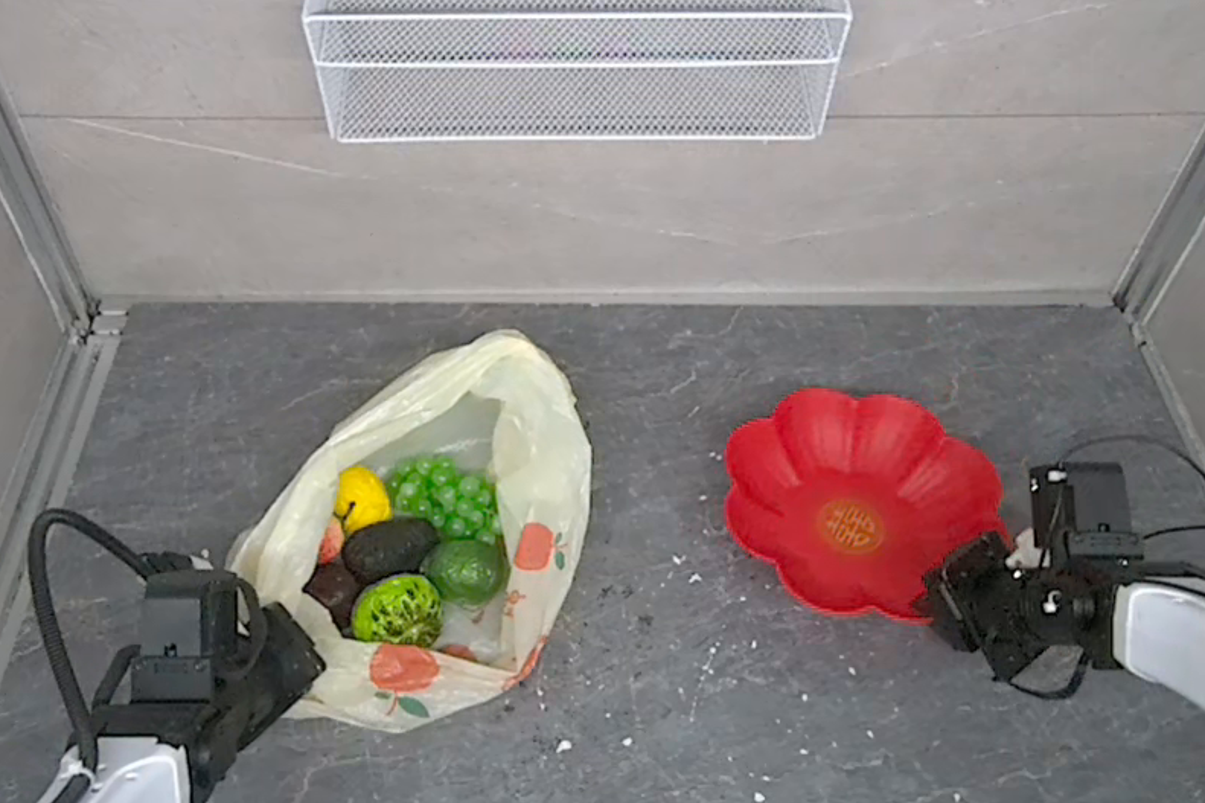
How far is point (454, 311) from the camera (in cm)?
122.8
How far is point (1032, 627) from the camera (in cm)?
79.6
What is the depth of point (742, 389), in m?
1.158
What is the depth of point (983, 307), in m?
1.240
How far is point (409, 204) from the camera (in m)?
1.165
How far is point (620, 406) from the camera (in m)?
1.143
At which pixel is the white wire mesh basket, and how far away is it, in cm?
(427, 35), 91.8 cm
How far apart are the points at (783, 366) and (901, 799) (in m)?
0.462
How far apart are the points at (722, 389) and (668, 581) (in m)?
0.241
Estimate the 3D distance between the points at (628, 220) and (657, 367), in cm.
16.1
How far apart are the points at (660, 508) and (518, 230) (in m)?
0.350
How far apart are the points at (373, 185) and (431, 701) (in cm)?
54.2
